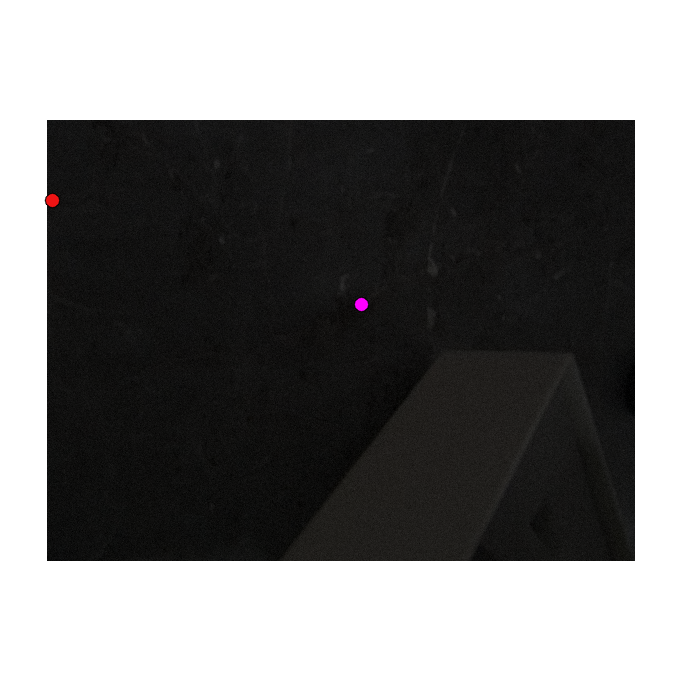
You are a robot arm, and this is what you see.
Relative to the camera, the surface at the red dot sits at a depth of 3.3 inches.
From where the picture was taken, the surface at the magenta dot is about 5.2 inches away.
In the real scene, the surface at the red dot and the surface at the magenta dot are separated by 2.9 inches, point to point.
